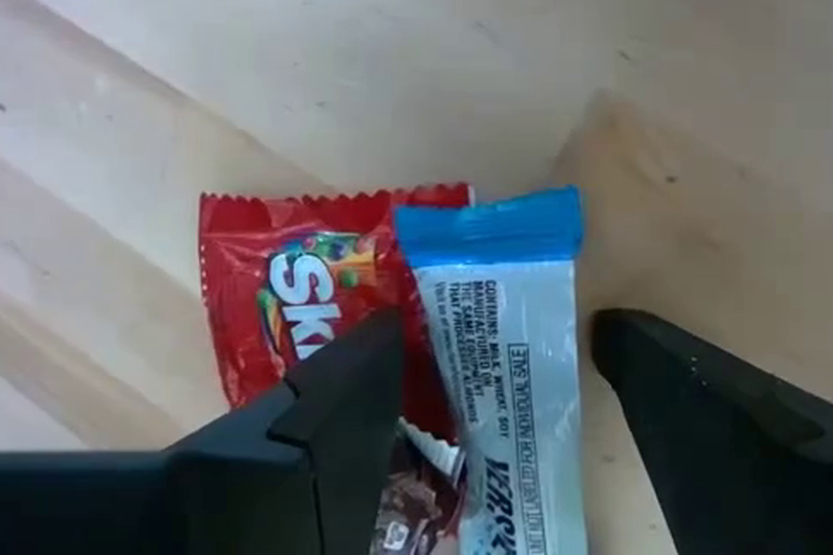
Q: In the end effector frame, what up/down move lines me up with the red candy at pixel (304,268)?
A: 0.9cm up
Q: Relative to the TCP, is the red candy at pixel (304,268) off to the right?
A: no
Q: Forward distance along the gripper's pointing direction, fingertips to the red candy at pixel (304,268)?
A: approximately 1.1cm
